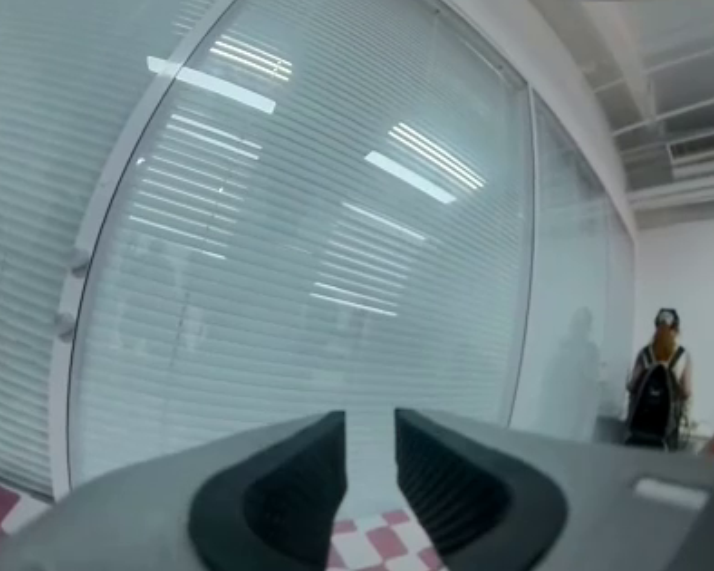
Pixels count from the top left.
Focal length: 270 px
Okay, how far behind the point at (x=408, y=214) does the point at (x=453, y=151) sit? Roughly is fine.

about 4 inches

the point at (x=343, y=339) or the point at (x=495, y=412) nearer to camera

the point at (x=343, y=339)

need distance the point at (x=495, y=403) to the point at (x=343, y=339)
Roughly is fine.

about 24 inches

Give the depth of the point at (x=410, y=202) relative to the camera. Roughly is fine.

about 25 inches

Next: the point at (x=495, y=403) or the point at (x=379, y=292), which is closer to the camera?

the point at (x=379, y=292)

